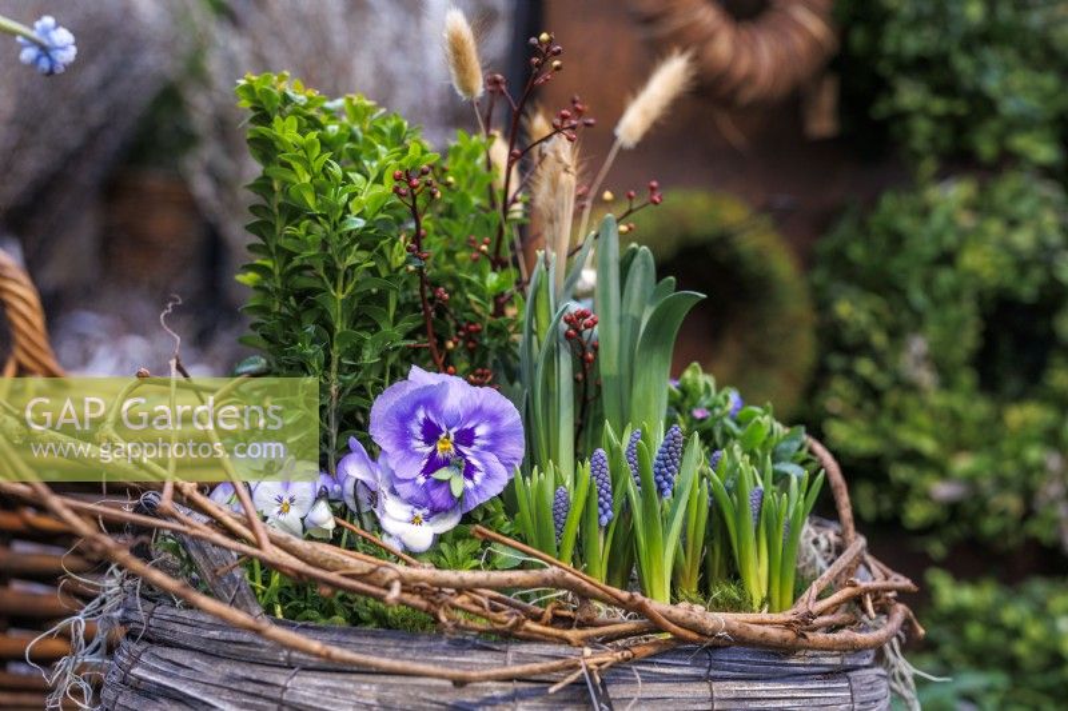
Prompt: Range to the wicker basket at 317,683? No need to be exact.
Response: Roughly 28 in

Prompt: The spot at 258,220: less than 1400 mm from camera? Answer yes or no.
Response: Yes

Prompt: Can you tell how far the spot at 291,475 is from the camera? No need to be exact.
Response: Roughly 31 in

